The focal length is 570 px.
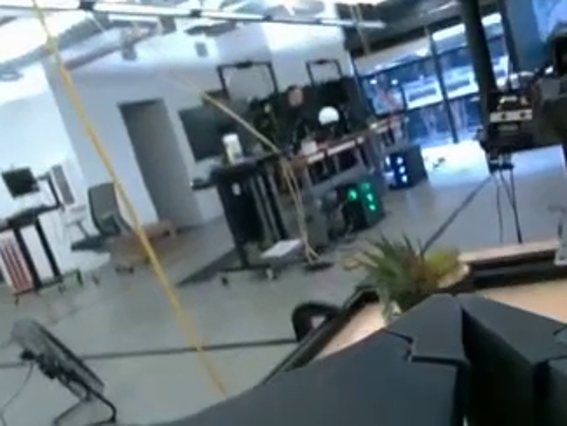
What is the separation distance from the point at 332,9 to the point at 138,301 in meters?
3.19

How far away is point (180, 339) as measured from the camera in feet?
12.89

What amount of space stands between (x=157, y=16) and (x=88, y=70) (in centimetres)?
83.5

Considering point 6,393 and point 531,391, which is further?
point 6,393

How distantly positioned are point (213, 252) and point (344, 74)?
6.837 feet

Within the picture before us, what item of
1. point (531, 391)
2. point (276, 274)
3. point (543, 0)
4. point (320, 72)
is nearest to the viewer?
point (531, 391)

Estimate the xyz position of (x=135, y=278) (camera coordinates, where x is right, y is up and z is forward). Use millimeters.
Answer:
(-1375, -630, 5791)

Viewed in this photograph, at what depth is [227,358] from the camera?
10.935ft

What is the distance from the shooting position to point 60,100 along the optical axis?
19.506ft

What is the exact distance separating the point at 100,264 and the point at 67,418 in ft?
9.79

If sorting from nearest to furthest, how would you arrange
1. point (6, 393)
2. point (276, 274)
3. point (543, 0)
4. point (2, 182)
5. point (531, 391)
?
1. point (531, 391)
2. point (543, 0)
3. point (6, 393)
4. point (276, 274)
5. point (2, 182)

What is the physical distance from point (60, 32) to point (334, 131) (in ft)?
8.71

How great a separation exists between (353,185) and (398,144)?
1.794 feet

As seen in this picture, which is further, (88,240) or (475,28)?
(88,240)

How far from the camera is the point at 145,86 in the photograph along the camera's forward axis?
226.19 inches

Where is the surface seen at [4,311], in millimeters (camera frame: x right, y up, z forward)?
(-2435, -885, 5603)

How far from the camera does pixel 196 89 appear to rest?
516.9cm

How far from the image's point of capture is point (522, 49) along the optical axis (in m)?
1.15

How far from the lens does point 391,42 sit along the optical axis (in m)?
5.06

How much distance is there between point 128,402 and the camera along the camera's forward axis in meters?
3.20

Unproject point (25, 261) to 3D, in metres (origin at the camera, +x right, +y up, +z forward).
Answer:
(-2.377, -0.457, 5.889)

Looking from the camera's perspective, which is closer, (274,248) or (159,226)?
(274,248)

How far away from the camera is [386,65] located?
498.4cm
